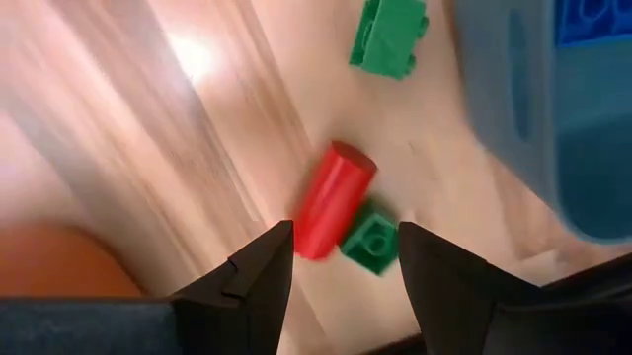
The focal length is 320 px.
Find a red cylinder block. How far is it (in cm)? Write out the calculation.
Pixel: (339, 186)
Edges: (305, 258), (356, 149)
Apparent size = √((356 − 305)² + (258 − 149)²) = 120 px
True size ≈ 6.5 cm
Distance = focal length × true size ÷ apparent size = 320 × 6.5 ÷ 120 = 17.3 cm
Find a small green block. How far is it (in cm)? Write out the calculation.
Pixel: (369, 247)
Edges: (359, 263), (388, 217)
Apparent size = √((388 − 359)² + (263 − 217)²) = 54 px
True size ≈ 3.2 cm
Distance = focal length × true size ÷ apparent size = 320 × 3.2 ÷ 54 = 19.0 cm
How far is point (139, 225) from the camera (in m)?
0.182
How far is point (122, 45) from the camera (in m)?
0.145
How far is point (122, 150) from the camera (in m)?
0.164
